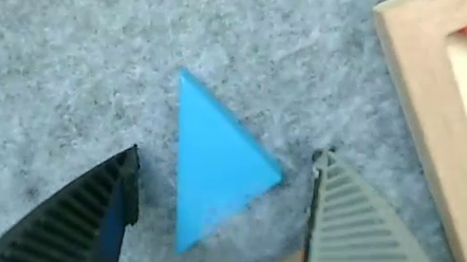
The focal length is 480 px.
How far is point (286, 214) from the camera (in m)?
0.124
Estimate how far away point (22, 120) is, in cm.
12.0
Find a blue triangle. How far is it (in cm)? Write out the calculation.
Location: (215, 165)
Edge pixels: (178, 161), (278, 161)
Size in pixels = 278 - 178 = 100 px
Physical size ≈ 2.5 cm
Depth = focal length * physical size / size in pixels = 480 * 2.5 / 100 = 12.0 cm
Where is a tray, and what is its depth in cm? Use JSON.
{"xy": [421, 101], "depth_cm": 10.3}
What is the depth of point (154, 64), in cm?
11.4
